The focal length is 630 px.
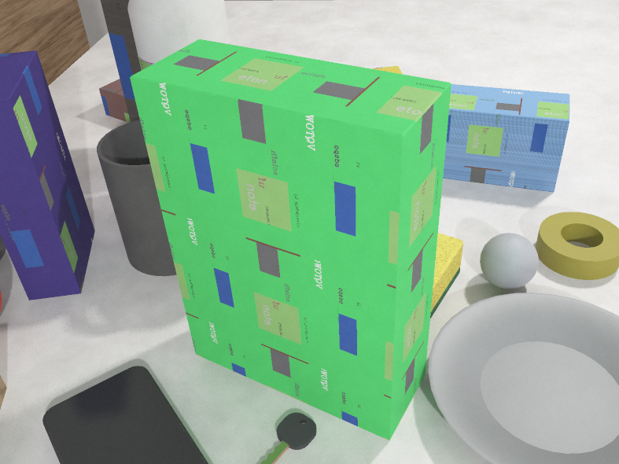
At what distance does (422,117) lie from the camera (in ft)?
0.898

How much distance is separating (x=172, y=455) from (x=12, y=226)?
0.212 metres

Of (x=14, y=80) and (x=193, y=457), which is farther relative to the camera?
(x=14, y=80)

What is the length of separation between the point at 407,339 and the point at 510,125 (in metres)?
0.287

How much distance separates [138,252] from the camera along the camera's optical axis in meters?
0.511

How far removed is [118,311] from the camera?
1.605 feet

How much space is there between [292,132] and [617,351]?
0.918 ft

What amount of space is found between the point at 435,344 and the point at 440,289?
5.7 centimetres

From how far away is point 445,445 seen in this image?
381 mm

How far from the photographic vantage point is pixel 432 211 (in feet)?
1.077

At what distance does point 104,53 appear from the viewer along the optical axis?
933mm

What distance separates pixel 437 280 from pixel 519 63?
1.609 feet

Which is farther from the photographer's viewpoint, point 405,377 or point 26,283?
point 26,283

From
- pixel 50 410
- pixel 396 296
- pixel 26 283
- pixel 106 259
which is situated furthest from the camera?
pixel 106 259

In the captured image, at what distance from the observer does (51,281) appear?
1.628ft

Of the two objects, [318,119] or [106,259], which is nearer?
[318,119]

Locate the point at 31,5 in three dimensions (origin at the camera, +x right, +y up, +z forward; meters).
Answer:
(-0.452, 0.368, 1.023)

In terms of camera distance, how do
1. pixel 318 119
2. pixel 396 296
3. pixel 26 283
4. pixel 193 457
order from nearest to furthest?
pixel 318 119 < pixel 396 296 < pixel 193 457 < pixel 26 283

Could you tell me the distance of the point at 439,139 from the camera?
0.998 ft

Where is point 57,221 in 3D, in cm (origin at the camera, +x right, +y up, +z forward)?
(-18.9, 0.8, 47.1)

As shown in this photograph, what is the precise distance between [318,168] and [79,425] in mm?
237

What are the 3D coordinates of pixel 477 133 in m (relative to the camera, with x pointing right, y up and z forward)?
(0.154, 0.091, 0.576)

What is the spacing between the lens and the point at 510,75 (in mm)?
800
